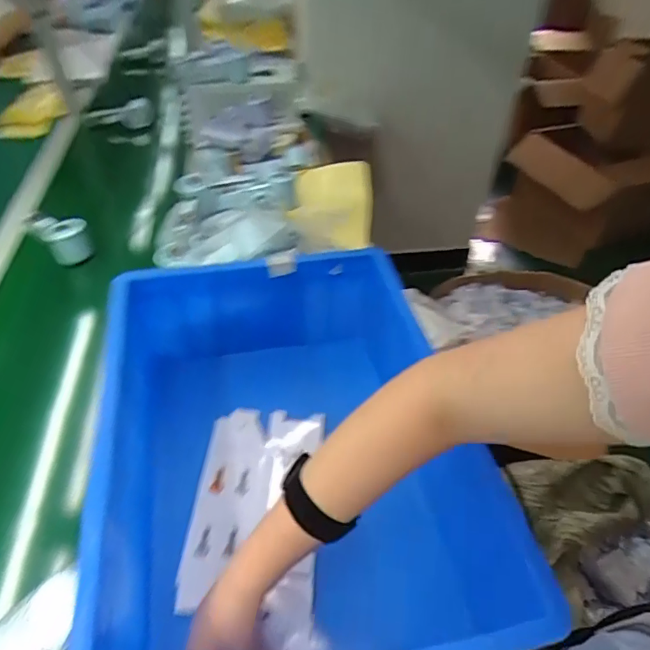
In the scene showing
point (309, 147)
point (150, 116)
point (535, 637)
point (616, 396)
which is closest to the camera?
point (616, 396)

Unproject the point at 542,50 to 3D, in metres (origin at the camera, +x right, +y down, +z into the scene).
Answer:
(0.911, -1.151, 2.038)

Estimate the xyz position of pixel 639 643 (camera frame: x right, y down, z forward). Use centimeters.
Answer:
(24.6, 24.8, 37.9)

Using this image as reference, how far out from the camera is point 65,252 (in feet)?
2.79

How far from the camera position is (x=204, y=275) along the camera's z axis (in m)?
0.61

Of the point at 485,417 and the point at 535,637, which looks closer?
the point at 485,417

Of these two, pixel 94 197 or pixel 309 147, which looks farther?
pixel 94 197

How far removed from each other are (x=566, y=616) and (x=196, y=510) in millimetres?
377

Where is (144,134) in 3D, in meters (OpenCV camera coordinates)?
(-0.498, -0.525, 1.344)

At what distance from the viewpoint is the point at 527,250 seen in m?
2.18

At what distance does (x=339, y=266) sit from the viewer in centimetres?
64.8

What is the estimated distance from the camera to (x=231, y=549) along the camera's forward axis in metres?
0.52

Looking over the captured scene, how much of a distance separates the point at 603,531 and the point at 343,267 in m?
0.60

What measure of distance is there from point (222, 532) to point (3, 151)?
65.22 inches

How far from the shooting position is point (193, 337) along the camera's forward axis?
0.67m

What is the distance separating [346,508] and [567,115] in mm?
2521

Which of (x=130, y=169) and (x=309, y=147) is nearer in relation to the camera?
(x=309, y=147)

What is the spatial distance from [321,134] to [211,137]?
1.237 feet

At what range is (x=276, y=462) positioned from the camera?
608mm

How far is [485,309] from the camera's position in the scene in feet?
4.40

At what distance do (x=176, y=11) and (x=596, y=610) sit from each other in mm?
1974

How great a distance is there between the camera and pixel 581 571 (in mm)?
824

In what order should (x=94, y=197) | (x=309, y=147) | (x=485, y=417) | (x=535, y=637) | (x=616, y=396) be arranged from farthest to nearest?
1. (x=94, y=197)
2. (x=309, y=147)
3. (x=535, y=637)
4. (x=485, y=417)
5. (x=616, y=396)
